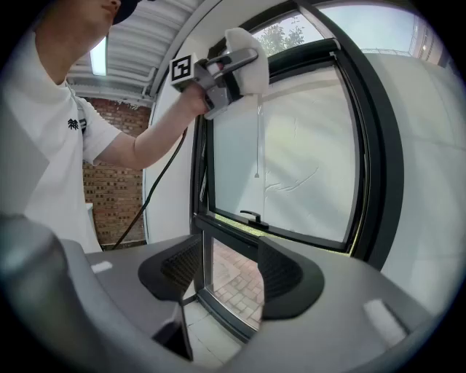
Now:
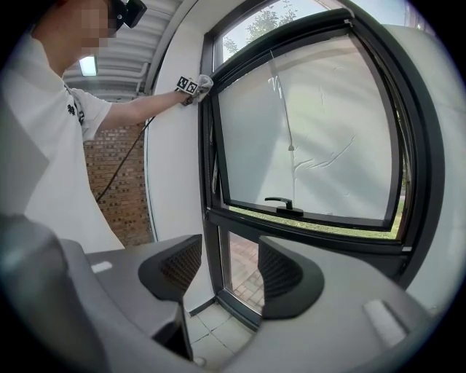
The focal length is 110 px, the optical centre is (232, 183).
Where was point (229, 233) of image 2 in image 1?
[212, 238]
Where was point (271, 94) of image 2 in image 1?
[254, 122]
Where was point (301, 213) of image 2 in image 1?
[267, 227]
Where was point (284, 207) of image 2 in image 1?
[254, 220]
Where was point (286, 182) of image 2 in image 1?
[258, 199]
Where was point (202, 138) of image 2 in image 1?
[195, 153]
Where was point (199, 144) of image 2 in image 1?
[192, 158]
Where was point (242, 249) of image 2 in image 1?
[228, 254]
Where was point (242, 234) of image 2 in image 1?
[221, 240]
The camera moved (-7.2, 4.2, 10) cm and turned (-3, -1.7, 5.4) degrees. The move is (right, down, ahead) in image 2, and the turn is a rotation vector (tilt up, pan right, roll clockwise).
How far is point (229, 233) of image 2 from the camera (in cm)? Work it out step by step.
In image 1: (212, 238)
Lens distortion: small
With the camera's turn undone = (212, 238) rotated by (3, 1.7, -5.4) degrees = (221, 232)
Parallax in x = 221 − 229 = -8 px, too small to triangulate
Estimated depth ≈ 76.2 cm
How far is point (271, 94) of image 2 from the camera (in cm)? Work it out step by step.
In image 1: (254, 122)
Lens distortion: too large to triangulate
Estimated depth ≈ 38.2 cm
